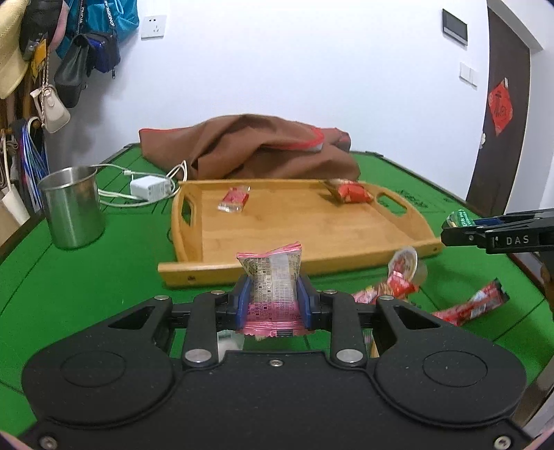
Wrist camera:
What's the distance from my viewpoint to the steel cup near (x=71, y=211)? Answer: 9.9 in
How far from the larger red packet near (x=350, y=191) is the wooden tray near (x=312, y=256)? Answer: 8.5 in
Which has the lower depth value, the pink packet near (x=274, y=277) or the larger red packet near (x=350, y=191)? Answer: the pink packet
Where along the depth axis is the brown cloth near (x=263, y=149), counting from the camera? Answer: 18.6 in
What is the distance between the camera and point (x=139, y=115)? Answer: 31.4 in
